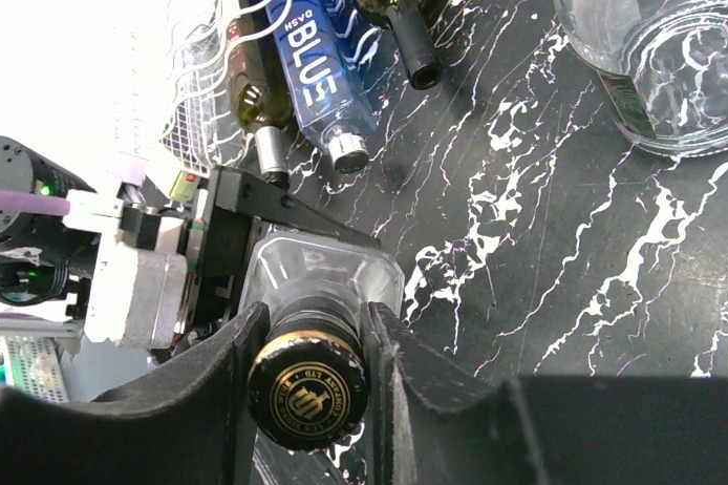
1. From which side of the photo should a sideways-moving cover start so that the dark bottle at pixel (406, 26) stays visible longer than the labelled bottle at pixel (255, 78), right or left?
left
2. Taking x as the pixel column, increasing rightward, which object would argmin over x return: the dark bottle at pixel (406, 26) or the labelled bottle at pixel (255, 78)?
the labelled bottle
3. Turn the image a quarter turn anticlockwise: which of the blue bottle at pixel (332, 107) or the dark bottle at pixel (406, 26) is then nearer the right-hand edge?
the blue bottle
